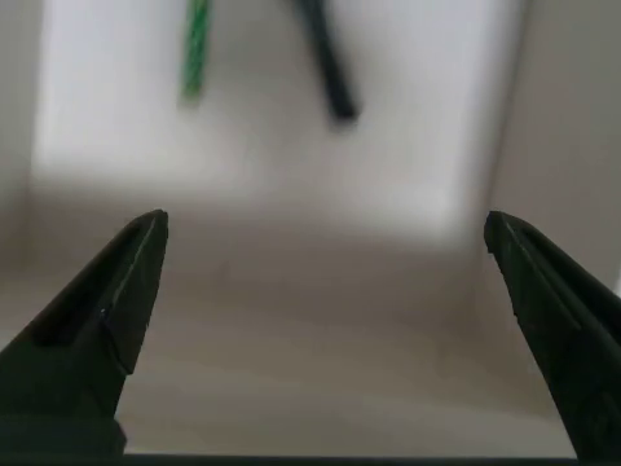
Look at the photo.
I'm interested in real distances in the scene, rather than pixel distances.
the spot at pixel (x=265, y=250) ↔ the spot at pixel (x=391, y=136) distance: 12.3 centimeters
Euclidean distance the spot at pixel (x=128, y=185) to the spot at pixel (x=308, y=291): 15.6 centimeters
camera range to the spot at pixel (x=391, y=136): 30.3 centimeters
distance between the spot at pixel (x=92, y=23) and the spot at pixel (x=509, y=143): 29.7 centimeters
distance camera to the spot at pixel (x=308, y=291): 32.2 centimeters
the spot at pixel (x=509, y=143) depth estimate: 28.7 centimeters
